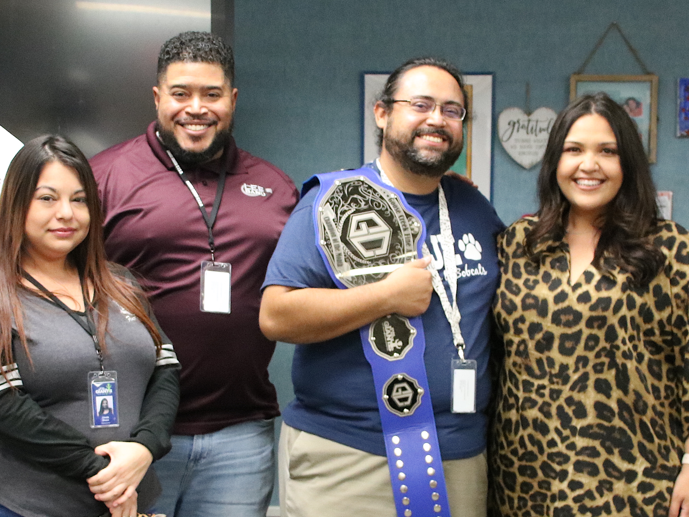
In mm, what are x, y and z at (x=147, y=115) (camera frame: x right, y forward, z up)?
(-672, 3642, 486)

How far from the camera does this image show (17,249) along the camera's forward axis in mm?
1953

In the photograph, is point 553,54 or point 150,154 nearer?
point 150,154

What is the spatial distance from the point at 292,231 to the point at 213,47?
1.62 feet

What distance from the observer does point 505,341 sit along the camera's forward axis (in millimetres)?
2100

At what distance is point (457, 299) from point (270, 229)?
48cm

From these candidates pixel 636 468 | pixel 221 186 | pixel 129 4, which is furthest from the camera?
pixel 129 4

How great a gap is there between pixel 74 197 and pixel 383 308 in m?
0.62

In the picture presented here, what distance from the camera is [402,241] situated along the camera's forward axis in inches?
83.3

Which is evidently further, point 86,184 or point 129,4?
point 129,4

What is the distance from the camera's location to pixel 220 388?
7.42ft

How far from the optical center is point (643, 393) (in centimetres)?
200

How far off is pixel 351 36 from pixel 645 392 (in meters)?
2.30

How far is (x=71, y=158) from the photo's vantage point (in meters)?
2.03

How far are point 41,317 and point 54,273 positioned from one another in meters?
0.14

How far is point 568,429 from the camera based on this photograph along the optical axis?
2.00 m

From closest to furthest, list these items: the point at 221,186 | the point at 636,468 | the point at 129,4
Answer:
1. the point at 636,468
2. the point at 221,186
3. the point at 129,4

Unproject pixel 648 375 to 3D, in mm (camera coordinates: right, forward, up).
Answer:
(586, 2008, -226)

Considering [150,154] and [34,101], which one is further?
[34,101]

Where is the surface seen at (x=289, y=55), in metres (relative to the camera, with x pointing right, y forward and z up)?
(-0.20, 3.96, 0.75)

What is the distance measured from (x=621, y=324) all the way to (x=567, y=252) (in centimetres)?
19

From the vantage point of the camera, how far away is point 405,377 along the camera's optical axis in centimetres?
204

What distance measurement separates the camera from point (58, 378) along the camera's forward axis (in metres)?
1.88
